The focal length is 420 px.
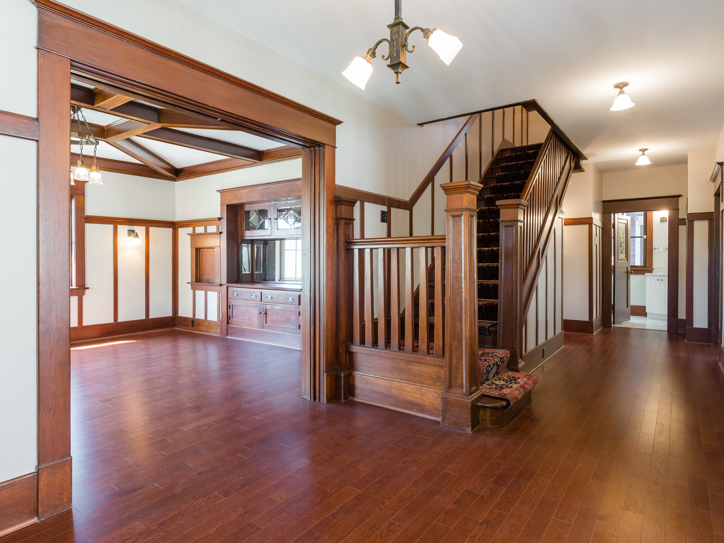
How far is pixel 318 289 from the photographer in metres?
3.68

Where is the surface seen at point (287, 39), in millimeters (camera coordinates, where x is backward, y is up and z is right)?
(-3156, 1738, -558)

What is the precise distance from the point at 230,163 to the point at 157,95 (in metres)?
4.48

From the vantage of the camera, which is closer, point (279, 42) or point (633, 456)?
point (633, 456)

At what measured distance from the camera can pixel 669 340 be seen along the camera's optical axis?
6.62 meters

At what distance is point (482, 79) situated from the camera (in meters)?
3.85

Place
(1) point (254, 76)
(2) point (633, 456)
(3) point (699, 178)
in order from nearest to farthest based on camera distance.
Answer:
(2) point (633, 456) → (1) point (254, 76) → (3) point (699, 178)

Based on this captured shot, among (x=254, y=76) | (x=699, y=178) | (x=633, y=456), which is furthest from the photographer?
(x=699, y=178)

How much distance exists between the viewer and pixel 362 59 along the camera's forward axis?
2.52 m

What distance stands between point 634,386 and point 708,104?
3.15 metres

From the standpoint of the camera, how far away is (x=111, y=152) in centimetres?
684

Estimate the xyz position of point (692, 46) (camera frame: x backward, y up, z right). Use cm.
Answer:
(-330, 177, 260)

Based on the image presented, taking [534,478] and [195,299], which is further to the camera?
[195,299]

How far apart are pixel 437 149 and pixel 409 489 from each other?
4.33m

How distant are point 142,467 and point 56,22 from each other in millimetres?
2443

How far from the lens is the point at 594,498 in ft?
7.10

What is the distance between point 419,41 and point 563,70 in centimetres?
143

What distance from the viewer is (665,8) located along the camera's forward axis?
2.78 metres

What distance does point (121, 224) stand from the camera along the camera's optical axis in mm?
7236

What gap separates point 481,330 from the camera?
4.26 meters

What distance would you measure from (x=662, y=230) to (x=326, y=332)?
31.1ft

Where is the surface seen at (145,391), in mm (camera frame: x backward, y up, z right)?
(-4028, -1137, -2059)

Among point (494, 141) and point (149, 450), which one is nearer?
point (149, 450)
